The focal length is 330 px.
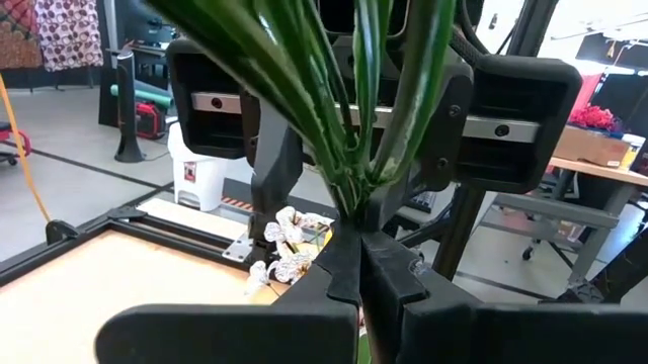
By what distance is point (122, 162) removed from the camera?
11.150 ft

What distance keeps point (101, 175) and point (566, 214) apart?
12.576 feet

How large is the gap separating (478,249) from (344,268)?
332.8 cm

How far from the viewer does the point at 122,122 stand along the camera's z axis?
3.397 m

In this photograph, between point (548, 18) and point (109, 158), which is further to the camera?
point (109, 158)

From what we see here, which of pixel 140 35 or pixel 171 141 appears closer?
pixel 171 141

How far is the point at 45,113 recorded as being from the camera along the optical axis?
4.245 m

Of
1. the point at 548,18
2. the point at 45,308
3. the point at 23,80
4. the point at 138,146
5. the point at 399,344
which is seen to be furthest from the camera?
the point at 23,80

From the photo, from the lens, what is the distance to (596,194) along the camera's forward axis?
229.3 centimetres

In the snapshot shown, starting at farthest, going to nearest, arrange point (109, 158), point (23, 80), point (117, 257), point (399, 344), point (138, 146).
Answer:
point (23, 80) → point (138, 146) → point (109, 158) → point (117, 257) → point (399, 344)

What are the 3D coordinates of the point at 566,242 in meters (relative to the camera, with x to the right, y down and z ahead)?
(1.809, 0.427, 2.447)

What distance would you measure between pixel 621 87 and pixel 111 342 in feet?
13.946

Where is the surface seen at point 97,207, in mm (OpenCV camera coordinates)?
(-1777, 173, 2525)

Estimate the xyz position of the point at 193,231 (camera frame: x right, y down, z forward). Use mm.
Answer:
(-328, 113, 809)

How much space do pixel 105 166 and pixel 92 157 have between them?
28.3 centimetres

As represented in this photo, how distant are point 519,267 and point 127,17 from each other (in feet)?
17.423

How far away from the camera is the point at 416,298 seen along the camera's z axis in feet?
0.199

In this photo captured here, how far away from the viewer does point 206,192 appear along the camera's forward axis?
271.7 centimetres

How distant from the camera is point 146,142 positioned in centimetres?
409.1

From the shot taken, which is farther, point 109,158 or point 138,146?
point 138,146

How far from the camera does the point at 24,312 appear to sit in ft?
1.718

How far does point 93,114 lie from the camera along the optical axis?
4632mm

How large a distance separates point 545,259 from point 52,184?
4465 mm
